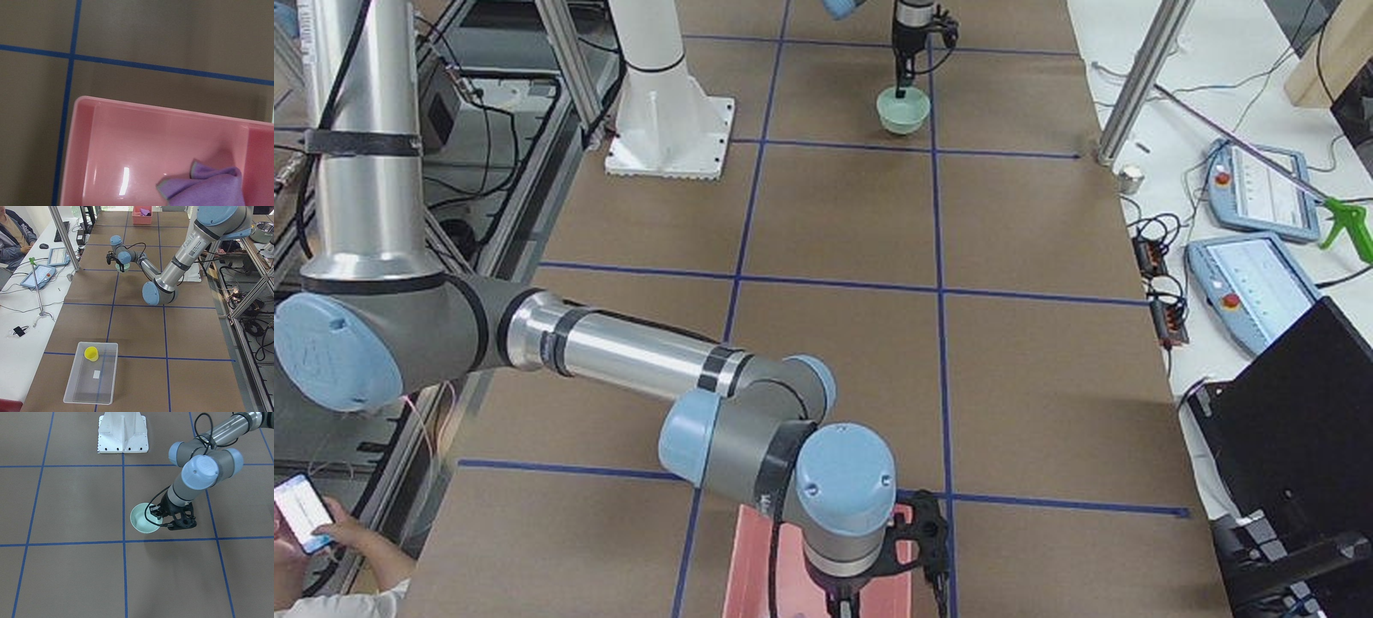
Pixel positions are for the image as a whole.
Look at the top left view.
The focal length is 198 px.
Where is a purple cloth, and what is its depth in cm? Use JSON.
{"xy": [205, 189], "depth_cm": 33.3}
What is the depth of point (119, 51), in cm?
38.2
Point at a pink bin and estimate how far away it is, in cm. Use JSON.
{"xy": [128, 151], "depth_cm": 37.7}
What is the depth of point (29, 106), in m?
0.375
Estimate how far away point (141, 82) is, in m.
0.383
